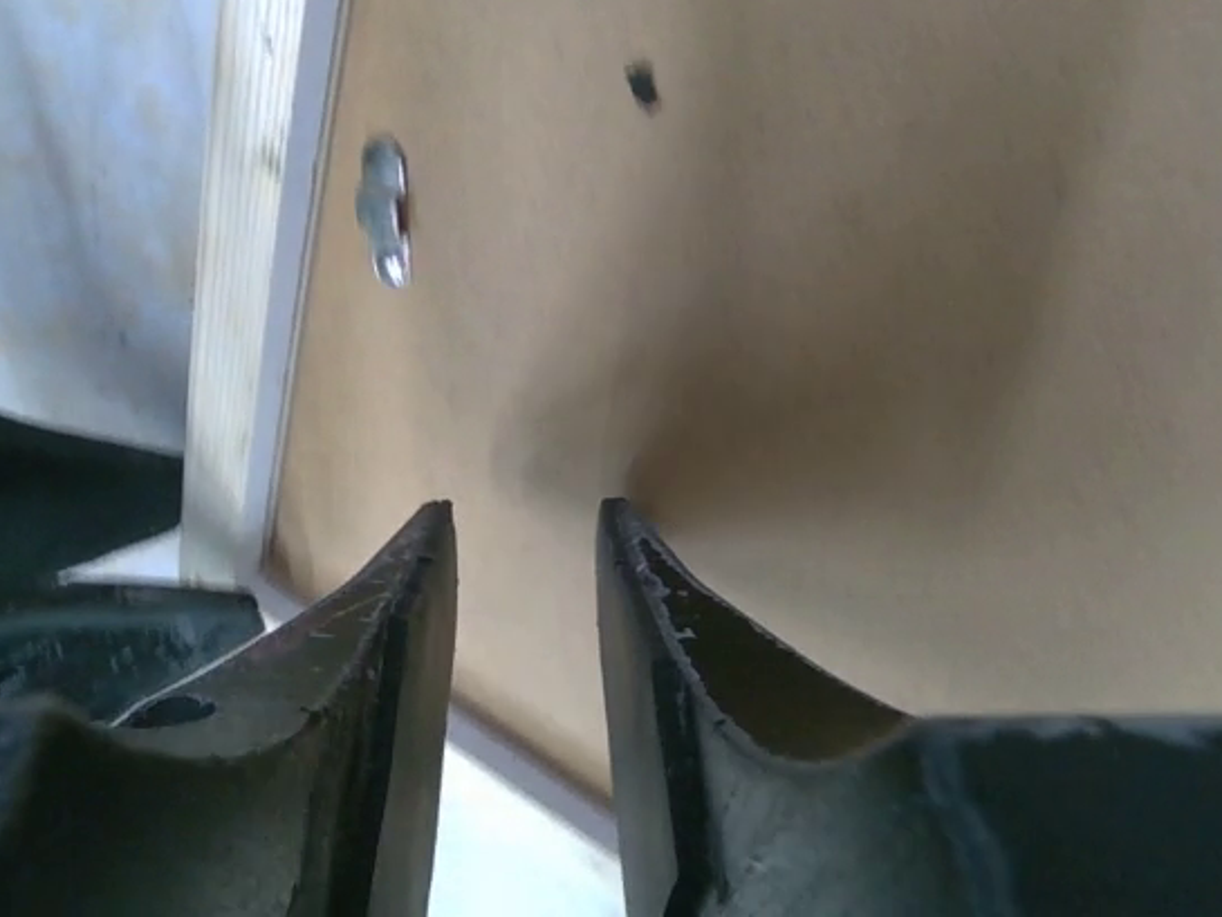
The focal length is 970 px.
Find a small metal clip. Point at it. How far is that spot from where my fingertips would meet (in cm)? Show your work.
Where the fingertips would meet: at (526, 519), depth ~ 14.9 cm
Small metal clip: at (382, 160), depth ~ 14.8 cm
Forward = object depth - fingertip depth = 14.8 - 14.9 = -0.1 cm
Right of the fingertips ~ -2.2 cm
Down from the fingertips ~ -5.5 cm
Distance = sqrt(forward**2 + right**2 + down**2) = sqrt((-0.1)**2 + (-2.2)**2 + (-5.5)**2) = 5.9 cm
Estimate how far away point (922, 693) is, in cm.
13.8
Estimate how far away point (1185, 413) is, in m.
0.107
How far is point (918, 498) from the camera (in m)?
0.126
